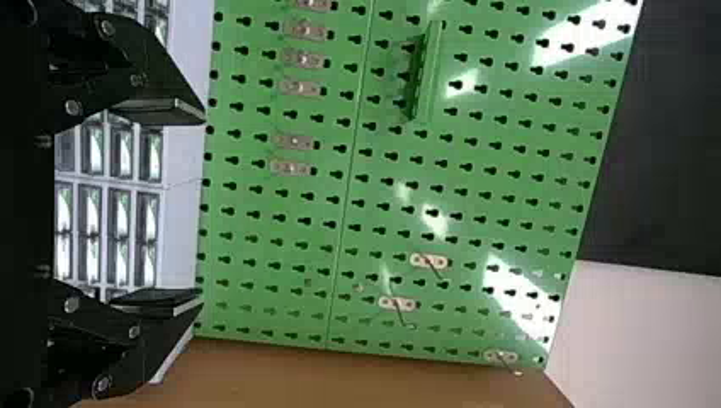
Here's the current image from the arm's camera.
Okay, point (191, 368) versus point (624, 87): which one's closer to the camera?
Point (191, 368)
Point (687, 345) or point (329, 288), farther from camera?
Point (687, 345)
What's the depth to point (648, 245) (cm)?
About 94.3 centimetres
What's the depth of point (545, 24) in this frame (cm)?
About 73.5 centimetres
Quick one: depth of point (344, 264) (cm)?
About 82.0 centimetres
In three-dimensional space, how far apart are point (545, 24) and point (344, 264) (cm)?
About 64.9 centimetres
